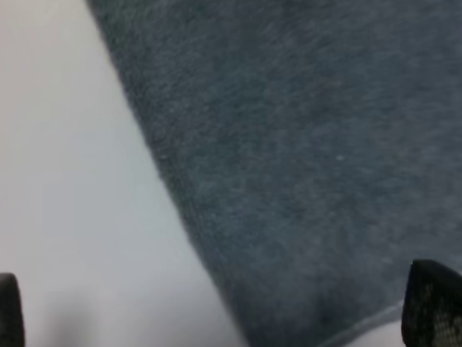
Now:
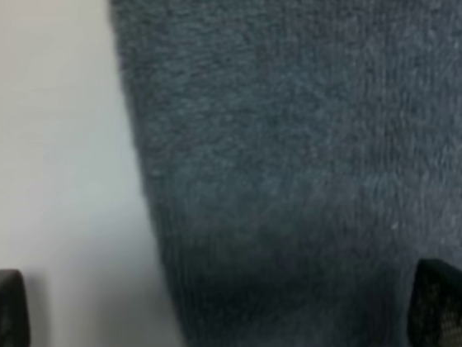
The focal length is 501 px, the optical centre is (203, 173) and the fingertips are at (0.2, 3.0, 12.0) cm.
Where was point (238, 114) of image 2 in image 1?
[211, 104]
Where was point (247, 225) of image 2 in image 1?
[237, 180]
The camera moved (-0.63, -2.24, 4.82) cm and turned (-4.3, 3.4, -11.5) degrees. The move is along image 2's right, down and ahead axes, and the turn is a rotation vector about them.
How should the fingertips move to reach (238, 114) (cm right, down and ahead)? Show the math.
Same point in image 1: (211, 104)
Lens distortion: small
With the camera's turn undone = (211, 104) rotated by (4.3, -3.4, 11.5) degrees = (199, 66)
Parallax in y = 66 - 114 = -48 px
Pixels from centre = 66 - 173 = -107 px
Depth = (focal length * move down - pixels from centre * move ahead) / parallax = (501 * (-2.24) - (-107) * 4.82) / (-48) = (-1122.24 - (-515.74)) / (-48) = -606.5 / (-48) = 12.6 cm
Right of the camera = (x - centre x) * depth / focal length = (238 - 203) * 12.6 / 501 = 0.9 cm
Down from the camera = (y - centre y) * depth / focal length = (114 - 173) * 12.6 / 501 = -1.5 cm
From the fingertips = (right, down, depth) - fingertips = (0.9, -1.5, 12.6) - (0.2, 3.0, 12.0) = (0.7, -4.5, 0.6) cm
Between the fingers? no
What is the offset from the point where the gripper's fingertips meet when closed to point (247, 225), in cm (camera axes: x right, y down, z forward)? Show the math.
Same point in image 1: (237, 180)
Lens distortion: small
With the camera's turn undone = (237, 180) rotated by (4.3, -3.4, 11.5) degrees = (209, 146)
Parallax in y = 146 - 225 = -79 px
Pixels from centre = 146 - 173 = -27 px
Depth = (focal length * move down - pixels from centre * move ahead) / parallax = (501 * (-2.24) - (-27) * 4.82) / (-79) = (-1122.24 - (-130.14)) / (-79) = -992.1 / (-79) = 12.6 cm
Right of the camera = (x - centre x) * depth / focal length = (247 - 203) * 12.6 / 501 = 1.1 cm
Down from the camera = (y - centre y) * depth / focal length = (225 - 173) * 12.6 / 501 = 1.3 cm
From the fingertips = (right, down, depth) - fingertips = (1.1, 1.3, 12.6) - (0.2, 3.0, 12.0) = (0.9, -1.7, 0.6) cm
Between the fingers? maybe
